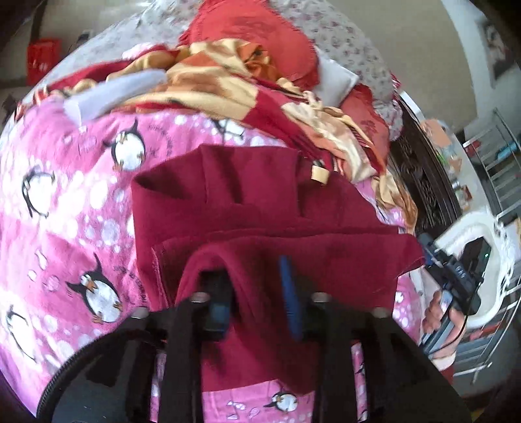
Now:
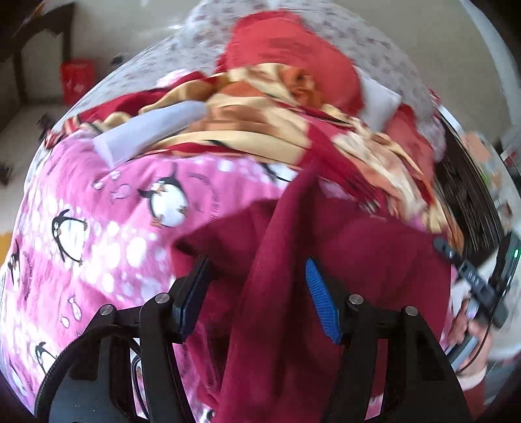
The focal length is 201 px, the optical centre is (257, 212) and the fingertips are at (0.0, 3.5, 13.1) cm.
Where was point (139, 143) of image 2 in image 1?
[105, 104]
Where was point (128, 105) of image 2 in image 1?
[95, 73]
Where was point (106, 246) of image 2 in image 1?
[71, 194]
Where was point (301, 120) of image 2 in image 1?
[252, 88]
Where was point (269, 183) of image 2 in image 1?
[217, 135]
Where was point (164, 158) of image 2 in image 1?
[127, 114]
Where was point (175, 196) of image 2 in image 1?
[135, 144]
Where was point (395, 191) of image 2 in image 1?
[341, 153]
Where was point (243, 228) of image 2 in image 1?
[193, 164]
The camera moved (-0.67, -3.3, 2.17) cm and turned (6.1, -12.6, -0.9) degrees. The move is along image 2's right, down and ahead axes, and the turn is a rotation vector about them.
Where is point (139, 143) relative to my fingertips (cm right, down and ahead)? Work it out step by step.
Same point in image 1: (105, 104)
Lens distortion: too large to triangulate
Estimated depth ~ 17.2 cm
Right of the camera ~ -12.2 cm
Down from the camera ~ -7.1 cm
Offset = (right, down, depth) - fingertips = (-12.2, -7.1, 17.2) - (0.0, 3.5, 13.1) = (-12.2, -10.6, 4.1) cm
Between the fingers? no
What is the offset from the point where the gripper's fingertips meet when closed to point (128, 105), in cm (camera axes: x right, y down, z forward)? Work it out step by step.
Same point in image 1: (95, 73)
Lens distortion: too large to triangulate
Estimated depth ~ 20.4 cm
Right of the camera ~ -17.8 cm
Down from the camera ~ -14.7 cm
Offset = (right, down, depth) - fingertips = (-17.8, -14.7, 20.4) - (0.0, 3.5, 13.1) = (-17.8, -18.2, 7.3) cm
Between the fingers? no
